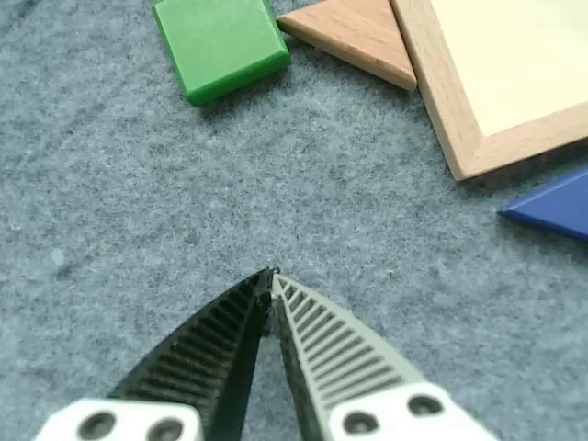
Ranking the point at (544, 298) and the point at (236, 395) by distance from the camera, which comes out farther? the point at (544, 298)
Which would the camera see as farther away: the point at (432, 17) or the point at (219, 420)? the point at (432, 17)
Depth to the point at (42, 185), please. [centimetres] 14.5cm
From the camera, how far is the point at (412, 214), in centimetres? 13.1cm
